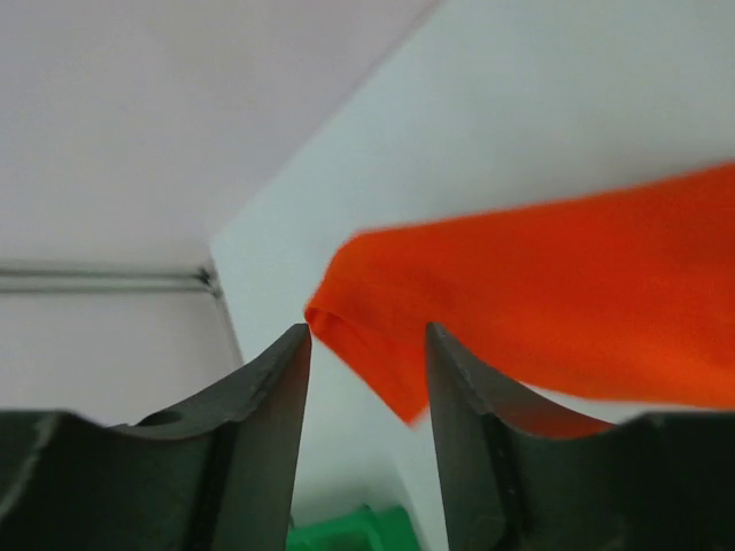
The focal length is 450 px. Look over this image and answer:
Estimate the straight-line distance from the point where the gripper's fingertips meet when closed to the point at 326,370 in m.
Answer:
0.341

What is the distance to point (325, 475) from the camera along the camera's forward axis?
479mm

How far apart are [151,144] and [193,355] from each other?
30.8 centimetres

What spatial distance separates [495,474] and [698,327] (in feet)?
0.816

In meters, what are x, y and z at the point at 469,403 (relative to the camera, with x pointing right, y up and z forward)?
(0.018, -0.024, 0.085)

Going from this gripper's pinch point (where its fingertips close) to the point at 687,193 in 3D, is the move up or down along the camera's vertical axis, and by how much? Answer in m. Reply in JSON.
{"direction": "up", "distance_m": 0.069}

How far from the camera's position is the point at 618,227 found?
0.281m

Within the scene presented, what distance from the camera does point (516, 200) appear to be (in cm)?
35.2

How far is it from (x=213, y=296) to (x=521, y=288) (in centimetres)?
49.9

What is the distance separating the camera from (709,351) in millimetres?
249

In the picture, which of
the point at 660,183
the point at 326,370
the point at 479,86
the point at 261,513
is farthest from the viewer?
the point at 326,370

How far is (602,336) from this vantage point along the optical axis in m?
0.276

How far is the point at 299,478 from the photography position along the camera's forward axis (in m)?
0.505

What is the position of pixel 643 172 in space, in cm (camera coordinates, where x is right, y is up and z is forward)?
(18.3, 7.2, 29.9)

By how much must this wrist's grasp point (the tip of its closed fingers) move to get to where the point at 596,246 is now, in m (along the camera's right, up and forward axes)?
(0.147, 0.039, 0.137)

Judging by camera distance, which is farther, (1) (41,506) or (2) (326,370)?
(2) (326,370)

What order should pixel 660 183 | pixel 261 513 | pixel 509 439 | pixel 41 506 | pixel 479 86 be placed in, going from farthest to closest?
pixel 479 86 > pixel 660 183 > pixel 261 513 > pixel 509 439 > pixel 41 506

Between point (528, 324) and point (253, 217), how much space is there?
0.379 metres

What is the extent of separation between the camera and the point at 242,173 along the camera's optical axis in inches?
20.31

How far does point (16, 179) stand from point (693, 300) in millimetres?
537

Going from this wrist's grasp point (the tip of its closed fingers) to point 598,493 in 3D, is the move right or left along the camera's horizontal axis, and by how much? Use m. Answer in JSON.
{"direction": "right", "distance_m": 0.025}

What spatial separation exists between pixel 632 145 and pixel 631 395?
0.547 feet

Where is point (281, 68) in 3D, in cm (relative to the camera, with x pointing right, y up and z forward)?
(-8.2, 19.3, 40.8)

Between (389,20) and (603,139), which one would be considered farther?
(389,20)

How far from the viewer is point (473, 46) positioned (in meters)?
0.376

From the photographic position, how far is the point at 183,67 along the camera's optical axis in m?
0.370
